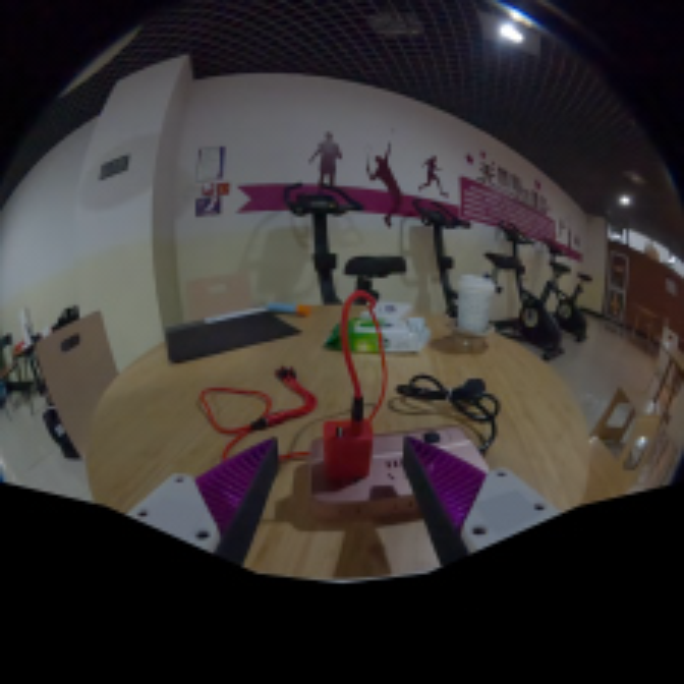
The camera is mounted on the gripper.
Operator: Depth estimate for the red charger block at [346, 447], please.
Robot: 0.19 m.
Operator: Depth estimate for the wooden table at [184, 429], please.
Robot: 0.29 m.
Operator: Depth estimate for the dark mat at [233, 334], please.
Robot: 0.60 m.
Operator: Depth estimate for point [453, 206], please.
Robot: 2.36 m.
